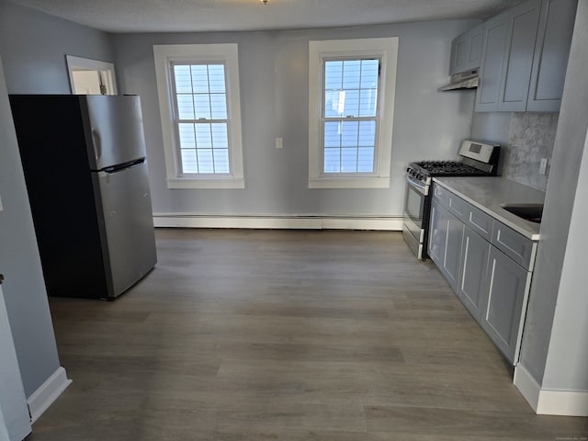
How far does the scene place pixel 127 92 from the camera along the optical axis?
15.1ft

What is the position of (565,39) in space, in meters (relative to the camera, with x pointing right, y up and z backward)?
(1.62, 1.08, -2.22)

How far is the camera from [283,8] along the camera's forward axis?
336cm

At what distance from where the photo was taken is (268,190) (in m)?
4.81

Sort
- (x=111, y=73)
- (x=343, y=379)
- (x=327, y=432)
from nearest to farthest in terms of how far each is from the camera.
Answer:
(x=327, y=432)
(x=343, y=379)
(x=111, y=73)

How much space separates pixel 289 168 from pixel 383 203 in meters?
1.27

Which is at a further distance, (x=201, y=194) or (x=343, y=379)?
(x=201, y=194)

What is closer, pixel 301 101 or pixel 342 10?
pixel 342 10

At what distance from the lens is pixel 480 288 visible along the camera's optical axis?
2521 millimetres

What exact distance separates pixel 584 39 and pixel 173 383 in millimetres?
2624

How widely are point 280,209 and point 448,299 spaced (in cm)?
245

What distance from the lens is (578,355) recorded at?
1.81 m

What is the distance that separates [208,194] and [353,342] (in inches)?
121

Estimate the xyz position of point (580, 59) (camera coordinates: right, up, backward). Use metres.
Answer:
(1.22, 0.69, -1.58)

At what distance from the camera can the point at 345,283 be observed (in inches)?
133

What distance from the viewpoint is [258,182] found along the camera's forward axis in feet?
15.7

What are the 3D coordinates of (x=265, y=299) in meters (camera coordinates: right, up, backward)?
(-0.23, -0.66, -3.12)

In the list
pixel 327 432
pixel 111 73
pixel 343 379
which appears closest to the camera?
pixel 327 432

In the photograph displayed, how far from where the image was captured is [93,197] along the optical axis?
2877 mm

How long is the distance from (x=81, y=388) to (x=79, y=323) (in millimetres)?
803

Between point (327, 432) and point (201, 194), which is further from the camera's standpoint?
point (201, 194)

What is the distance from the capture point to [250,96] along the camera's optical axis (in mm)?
4504

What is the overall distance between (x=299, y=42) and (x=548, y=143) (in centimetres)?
277
